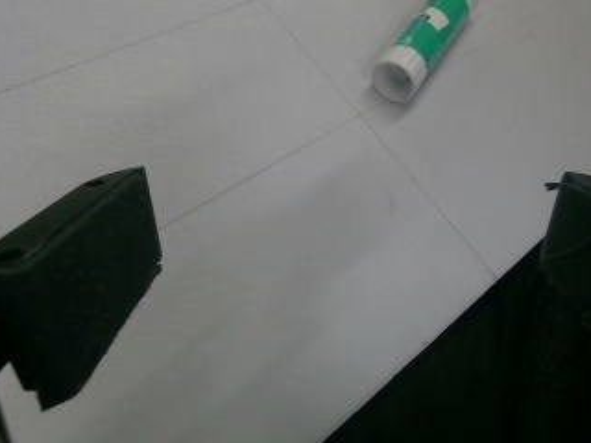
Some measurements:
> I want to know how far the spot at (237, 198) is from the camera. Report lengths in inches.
7.2 in.
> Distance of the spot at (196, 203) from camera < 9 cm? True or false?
False.
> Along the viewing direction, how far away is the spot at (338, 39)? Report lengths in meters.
0.225 m.
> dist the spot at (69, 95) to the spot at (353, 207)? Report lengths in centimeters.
14.0 cm.
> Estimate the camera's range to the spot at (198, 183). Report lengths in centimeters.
18.2 cm.
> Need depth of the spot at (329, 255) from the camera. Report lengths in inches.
7.0 in.
